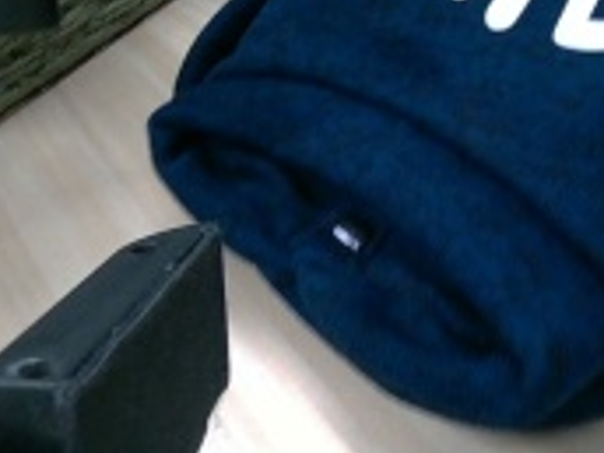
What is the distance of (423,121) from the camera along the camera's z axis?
0.200 meters

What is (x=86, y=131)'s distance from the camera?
1.117 feet

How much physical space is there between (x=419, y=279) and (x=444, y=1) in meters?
0.100

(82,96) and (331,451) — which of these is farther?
(82,96)

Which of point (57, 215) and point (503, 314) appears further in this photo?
point (57, 215)

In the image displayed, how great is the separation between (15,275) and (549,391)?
0.221 meters

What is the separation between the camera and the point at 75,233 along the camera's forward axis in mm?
303

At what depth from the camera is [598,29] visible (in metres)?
0.195

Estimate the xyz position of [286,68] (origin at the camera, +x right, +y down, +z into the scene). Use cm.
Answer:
(-0.4, -4.8, 23.4)

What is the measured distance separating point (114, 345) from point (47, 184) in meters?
0.270

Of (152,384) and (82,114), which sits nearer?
(152,384)

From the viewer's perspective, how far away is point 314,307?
0.189 m

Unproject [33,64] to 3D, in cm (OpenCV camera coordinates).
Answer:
(-11.6, -7.2, 36.2)

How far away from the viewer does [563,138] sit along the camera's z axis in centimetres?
17.2

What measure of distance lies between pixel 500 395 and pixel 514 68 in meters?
0.100

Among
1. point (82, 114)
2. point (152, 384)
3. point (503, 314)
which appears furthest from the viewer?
point (82, 114)

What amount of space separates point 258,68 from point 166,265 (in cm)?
16.1

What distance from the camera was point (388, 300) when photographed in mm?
181

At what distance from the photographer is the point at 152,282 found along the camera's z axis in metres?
0.083

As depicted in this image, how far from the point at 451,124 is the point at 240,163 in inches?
2.76

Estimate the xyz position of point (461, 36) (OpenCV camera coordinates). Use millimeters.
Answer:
(49, -58, 226)

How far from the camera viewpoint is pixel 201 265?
0.091 meters

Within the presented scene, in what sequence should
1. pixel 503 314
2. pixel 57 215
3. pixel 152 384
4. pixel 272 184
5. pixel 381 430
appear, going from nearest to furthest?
pixel 152 384
pixel 503 314
pixel 381 430
pixel 272 184
pixel 57 215
